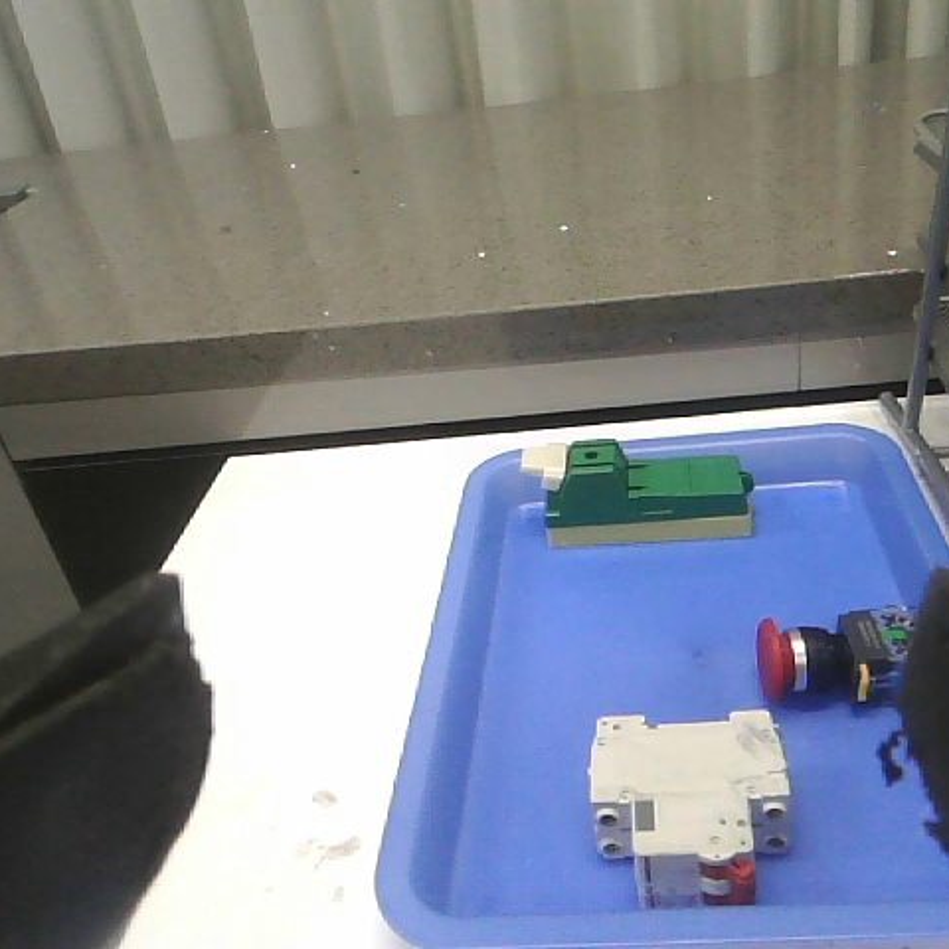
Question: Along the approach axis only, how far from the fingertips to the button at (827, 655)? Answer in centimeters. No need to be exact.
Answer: Approximately 27 centimeters.

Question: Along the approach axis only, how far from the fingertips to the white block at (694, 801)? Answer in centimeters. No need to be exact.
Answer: Approximately 19 centimeters.

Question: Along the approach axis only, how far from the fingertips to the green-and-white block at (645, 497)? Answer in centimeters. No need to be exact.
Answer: Approximately 40 centimeters.

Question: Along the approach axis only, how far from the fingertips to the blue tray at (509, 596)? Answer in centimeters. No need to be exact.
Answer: Approximately 37 centimeters.

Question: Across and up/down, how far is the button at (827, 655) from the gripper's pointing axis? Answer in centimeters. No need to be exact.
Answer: Right: 12 centimeters, then down: 17 centimeters.

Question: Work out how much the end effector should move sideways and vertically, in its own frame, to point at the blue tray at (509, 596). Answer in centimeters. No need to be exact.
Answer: Left: 3 centimeters, then down: 20 centimeters.

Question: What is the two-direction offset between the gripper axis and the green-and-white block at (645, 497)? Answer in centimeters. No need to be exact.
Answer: Right: 5 centimeters, then down: 15 centimeters.

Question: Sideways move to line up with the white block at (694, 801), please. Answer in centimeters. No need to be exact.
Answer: Right: 5 centimeters.

